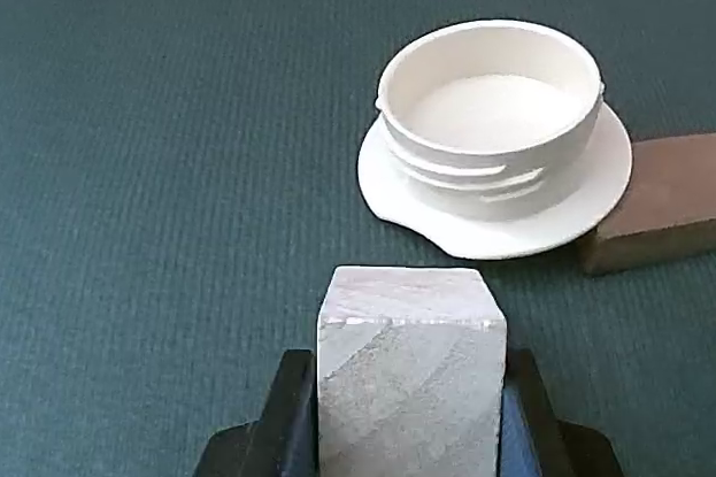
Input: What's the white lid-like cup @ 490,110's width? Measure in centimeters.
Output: 4.5 centimeters
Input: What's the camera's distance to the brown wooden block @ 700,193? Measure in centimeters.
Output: 16.1 centimeters
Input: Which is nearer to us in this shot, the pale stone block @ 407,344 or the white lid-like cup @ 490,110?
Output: the pale stone block
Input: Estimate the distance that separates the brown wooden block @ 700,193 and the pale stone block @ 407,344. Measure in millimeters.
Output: 91 millimeters
